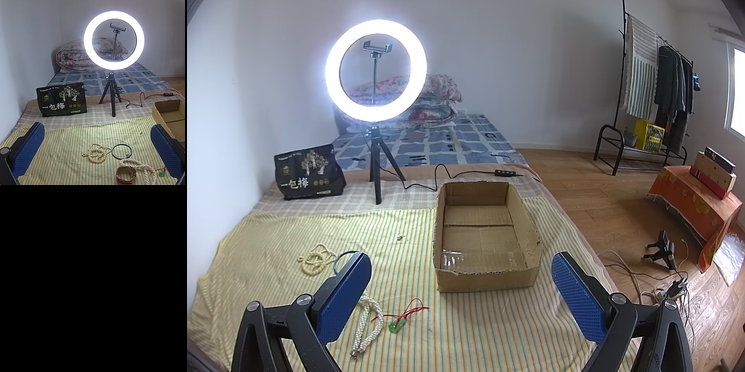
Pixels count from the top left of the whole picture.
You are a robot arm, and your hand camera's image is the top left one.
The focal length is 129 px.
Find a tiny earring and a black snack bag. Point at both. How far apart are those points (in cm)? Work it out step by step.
Tiny earring: pixel (141, 132), depth ≈ 46.3 cm
Black snack bag: pixel (61, 100), depth ≈ 59.6 cm
Difference across the image ≈ 36.2 cm
Depth difference = 59.6 - 46.3 = 13.3 cm
Total distance = sqrt(difference across the image^2 + depth difference^2) = sqrt(36.2^2 + 13.3^2) = 38.6 cm
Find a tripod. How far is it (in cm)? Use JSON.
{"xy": [113, 89], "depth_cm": 60.2}
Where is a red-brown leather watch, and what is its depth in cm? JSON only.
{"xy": [126, 175], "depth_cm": 30.6}
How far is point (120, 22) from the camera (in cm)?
48.1
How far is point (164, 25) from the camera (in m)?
1.594
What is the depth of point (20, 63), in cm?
63.3
